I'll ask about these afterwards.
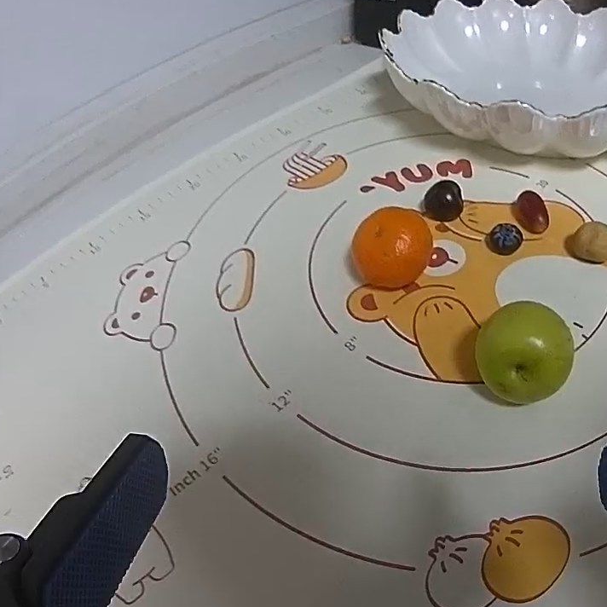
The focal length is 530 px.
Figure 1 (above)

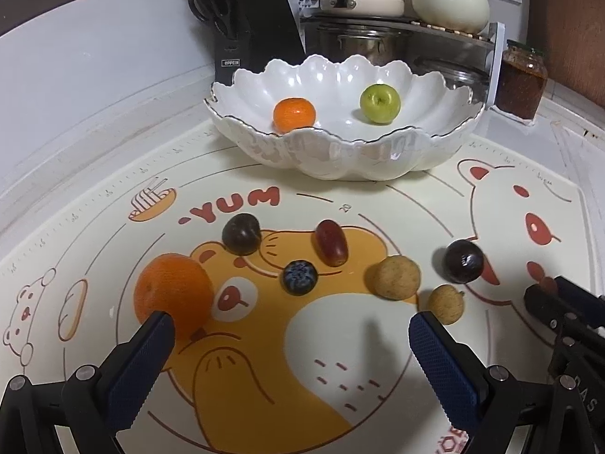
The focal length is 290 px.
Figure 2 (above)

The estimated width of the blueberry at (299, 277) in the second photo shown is 22 millimetres.
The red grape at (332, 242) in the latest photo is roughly 19 millimetres across.
